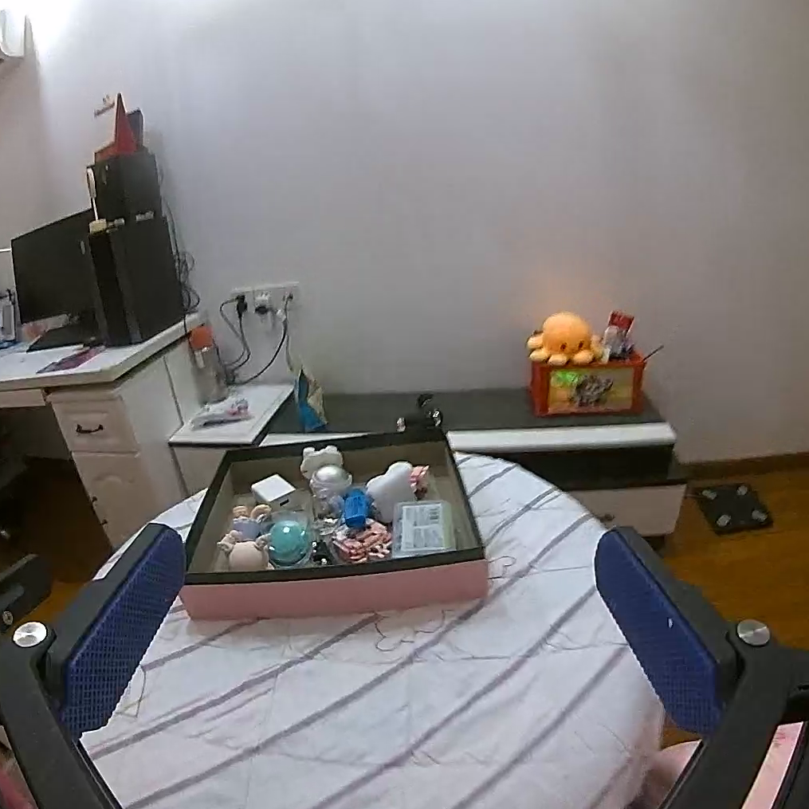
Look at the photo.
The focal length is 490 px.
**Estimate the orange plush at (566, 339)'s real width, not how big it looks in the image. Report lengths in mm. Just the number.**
143

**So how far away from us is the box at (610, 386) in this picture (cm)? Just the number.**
128.9

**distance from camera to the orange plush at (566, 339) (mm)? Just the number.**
1275

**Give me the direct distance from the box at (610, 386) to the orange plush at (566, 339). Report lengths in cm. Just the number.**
19.2

